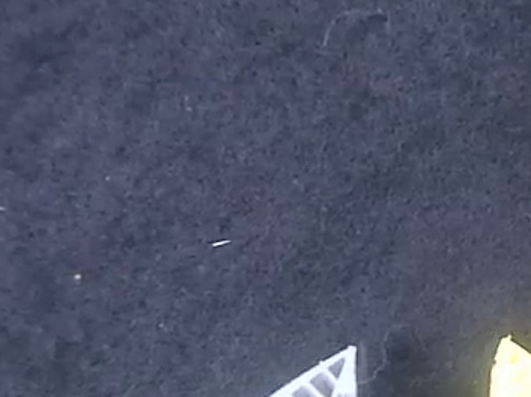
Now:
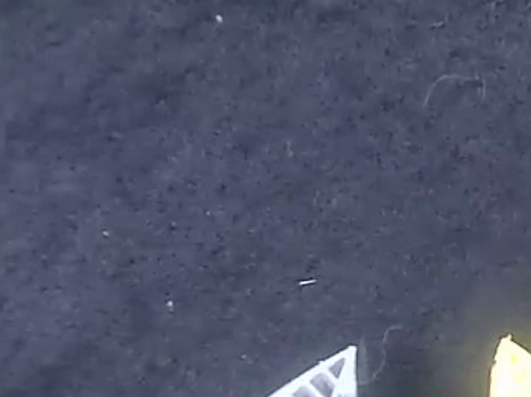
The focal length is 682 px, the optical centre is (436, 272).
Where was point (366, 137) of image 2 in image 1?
[268, 85]
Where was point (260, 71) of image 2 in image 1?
[147, 22]
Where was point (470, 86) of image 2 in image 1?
[374, 21]
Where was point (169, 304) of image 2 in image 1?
[75, 277]
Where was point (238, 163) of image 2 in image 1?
[133, 123]
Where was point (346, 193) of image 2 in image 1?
[253, 146]
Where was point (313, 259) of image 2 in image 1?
[224, 218]
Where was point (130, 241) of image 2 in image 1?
[26, 214]
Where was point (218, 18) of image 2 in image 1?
out of view
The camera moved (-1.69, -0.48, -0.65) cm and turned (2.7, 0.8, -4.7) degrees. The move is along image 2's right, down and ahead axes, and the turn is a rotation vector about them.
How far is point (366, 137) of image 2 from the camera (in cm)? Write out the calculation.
Same point in image 1: (268, 85)
Lens distortion: small
Without the rotation = (268, 85) rotated by (-2.7, -0.8, 4.7) degrees = (274, 105)
Disparity in x = 274 - 366 = -92 px
Pixels from centre = 274 - 436 = -162 px
Depth = (focal length × move right - pixels from centre × move ahead) / disparity = (682 × (-1.69) - (-162) × (-0.65)) / (-92) = (-1152.58 - 105.3) / (-92) = -1257.88 / (-92) = 13.7 cm
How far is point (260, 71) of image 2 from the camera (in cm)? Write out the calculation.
Same point in image 1: (147, 22)
Lens distortion: small
Without the rotation = (147, 22) rotated by (-2.7, -0.8, 4.7) degrees = (161, 34)
Disparity in x = 161 - 260 = -99 px
Pixels from centre = 161 - 436 = -275 px
Depth = (focal length × move right - pixels from centre × move ahead) / disparity = (682 × (-1.69) - (-275) × (-0.65)) / (-99) = (-1152.58 - 178.75) / (-99) = -1331.33 / (-99) = 13.4 cm
